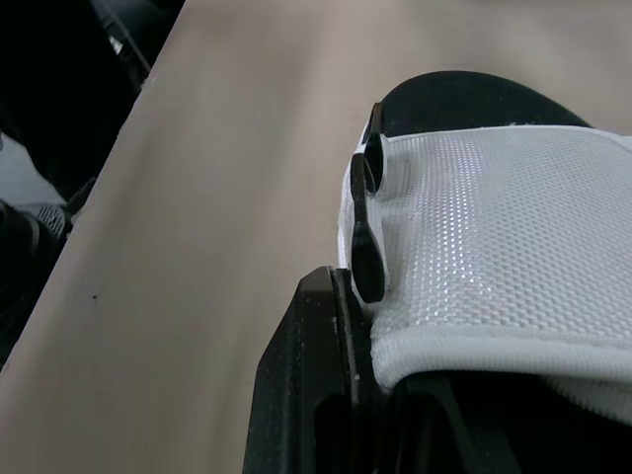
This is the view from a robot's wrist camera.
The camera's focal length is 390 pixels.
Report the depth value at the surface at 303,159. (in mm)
179 millimeters
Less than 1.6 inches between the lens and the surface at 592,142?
no
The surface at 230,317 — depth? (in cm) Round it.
14 centimeters
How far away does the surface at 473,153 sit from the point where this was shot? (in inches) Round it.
4 inches
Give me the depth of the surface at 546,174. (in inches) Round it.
3 inches
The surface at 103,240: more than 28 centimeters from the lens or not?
no
